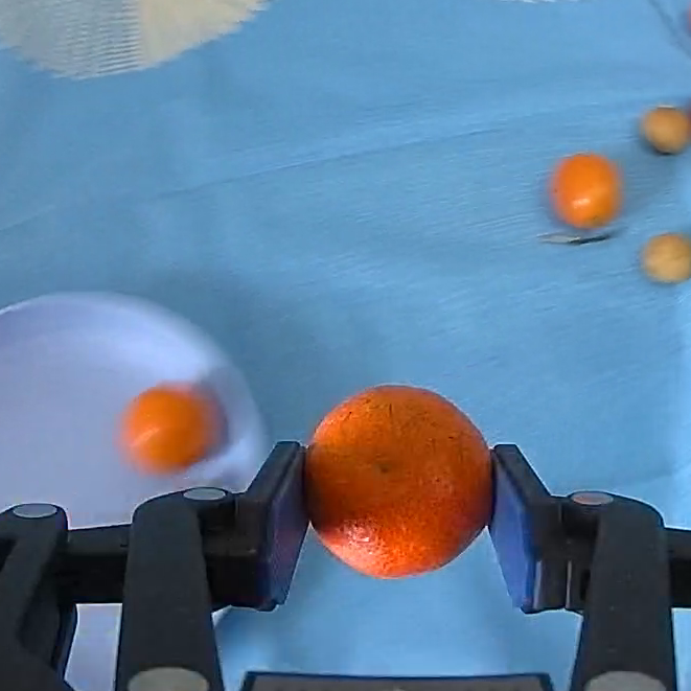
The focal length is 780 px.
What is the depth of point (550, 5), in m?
0.498
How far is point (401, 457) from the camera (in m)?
0.127
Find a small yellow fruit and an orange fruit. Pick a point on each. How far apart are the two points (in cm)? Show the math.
Small yellow fruit: pixel (670, 130), depth ≈ 42.1 cm
Orange fruit: pixel (397, 474), depth ≈ 12.6 cm
Difference in the image plane ≈ 19.2 cm
Depth difference = 42.1 − 12.6 = 29.5 cm
Distance = √(difference in the image plane² + depth difference²) = √(19.2² + 29.5²) = 35.2 cm
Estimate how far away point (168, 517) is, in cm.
9.3
